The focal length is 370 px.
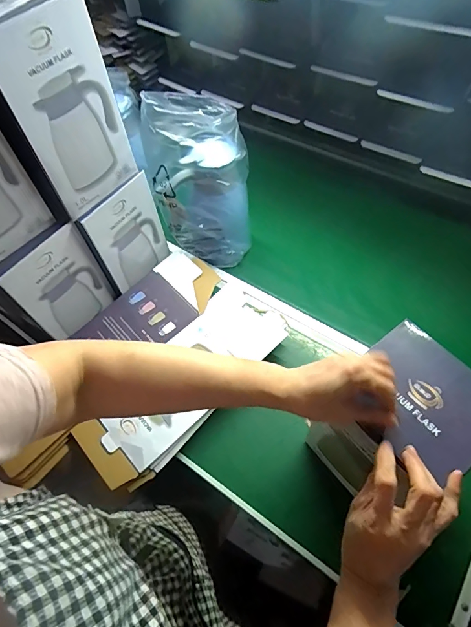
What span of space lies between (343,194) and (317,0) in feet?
1.351

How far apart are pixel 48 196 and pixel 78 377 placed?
36.2cm

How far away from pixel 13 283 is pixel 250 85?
0.792 metres

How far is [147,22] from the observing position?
1027 mm

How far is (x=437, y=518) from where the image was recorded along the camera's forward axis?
13.51 inches

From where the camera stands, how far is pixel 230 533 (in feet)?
3.785

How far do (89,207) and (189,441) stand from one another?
438 mm

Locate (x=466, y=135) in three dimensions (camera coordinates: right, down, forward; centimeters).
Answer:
(48.8, -37.6, 78.4)

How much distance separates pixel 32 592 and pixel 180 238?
73.7 cm

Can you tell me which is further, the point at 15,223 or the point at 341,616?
the point at 15,223

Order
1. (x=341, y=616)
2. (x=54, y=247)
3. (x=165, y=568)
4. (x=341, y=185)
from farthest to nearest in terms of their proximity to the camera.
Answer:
1. (x=341, y=185)
2. (x=54, y=247)
3. (x=165, y=568)
4. (x=341, y=616)

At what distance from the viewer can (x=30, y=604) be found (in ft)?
0.642

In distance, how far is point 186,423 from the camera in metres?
0.642

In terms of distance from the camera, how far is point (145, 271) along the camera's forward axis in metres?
0.806

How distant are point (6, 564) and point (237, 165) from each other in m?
0.706

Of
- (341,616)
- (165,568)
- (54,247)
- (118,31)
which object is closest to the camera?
(341,616)

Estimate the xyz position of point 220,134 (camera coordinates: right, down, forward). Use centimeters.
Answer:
(-2.6, -32.5, 67.5)

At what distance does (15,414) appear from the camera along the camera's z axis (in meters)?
0.269

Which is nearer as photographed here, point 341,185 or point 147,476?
point 147,476

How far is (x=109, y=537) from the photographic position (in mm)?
308

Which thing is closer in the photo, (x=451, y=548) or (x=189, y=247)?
(x=451, y=548)

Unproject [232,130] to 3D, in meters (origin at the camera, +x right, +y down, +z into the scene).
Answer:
(-0.005, -0.345, 0.700)

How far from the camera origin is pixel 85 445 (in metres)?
0.637
